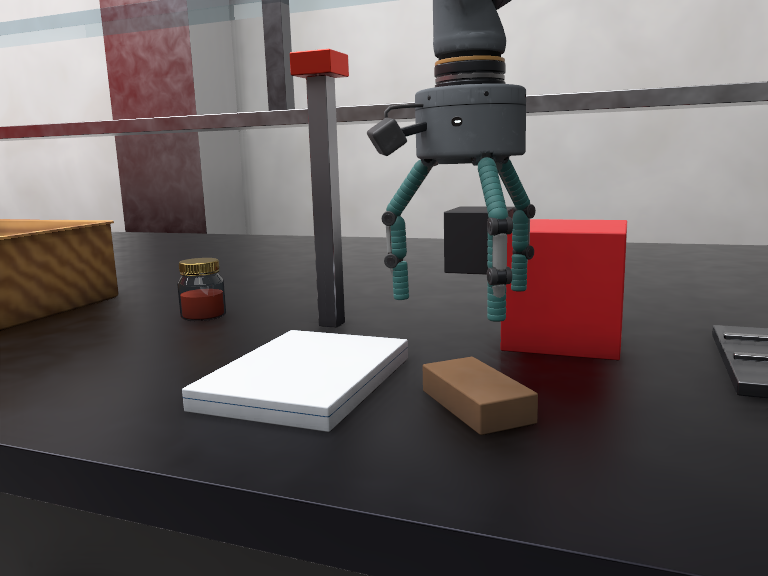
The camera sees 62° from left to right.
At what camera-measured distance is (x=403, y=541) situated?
437 millimetres

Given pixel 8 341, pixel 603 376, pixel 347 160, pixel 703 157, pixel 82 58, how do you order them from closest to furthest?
pixel 603 376 < pixel 8 341 < pixel 703 157 < pixel 347 160 < pixel 82 58

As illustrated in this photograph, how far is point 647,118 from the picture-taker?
214.4 cm

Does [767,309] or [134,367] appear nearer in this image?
[134,367]

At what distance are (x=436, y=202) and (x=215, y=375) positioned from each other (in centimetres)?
189.4

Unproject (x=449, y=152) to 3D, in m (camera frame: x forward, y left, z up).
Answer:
(0.546, -0.056, 0.116)

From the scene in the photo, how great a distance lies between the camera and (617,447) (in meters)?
0.53

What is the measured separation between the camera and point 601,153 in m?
2.22

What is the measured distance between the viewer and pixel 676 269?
1280mm

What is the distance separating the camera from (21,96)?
3107mm

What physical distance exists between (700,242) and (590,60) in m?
0.72

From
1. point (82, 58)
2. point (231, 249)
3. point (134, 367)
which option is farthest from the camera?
point (82, 58)

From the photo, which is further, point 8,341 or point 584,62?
point 584,62

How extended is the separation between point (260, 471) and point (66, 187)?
3.06 m

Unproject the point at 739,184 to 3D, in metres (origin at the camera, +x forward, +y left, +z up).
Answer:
(2.086, -1.166, 0.339)

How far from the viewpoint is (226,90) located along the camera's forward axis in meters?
2.53

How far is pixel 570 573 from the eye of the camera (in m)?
0.40

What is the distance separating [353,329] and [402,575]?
49.1 centimetres

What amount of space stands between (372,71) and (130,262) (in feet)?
4.29

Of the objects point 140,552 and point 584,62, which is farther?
point 584,62

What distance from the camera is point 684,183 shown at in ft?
7.03

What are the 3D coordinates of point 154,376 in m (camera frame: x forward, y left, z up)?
(0.736, 0.266, -0.102)

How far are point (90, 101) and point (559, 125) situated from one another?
2.13 meters
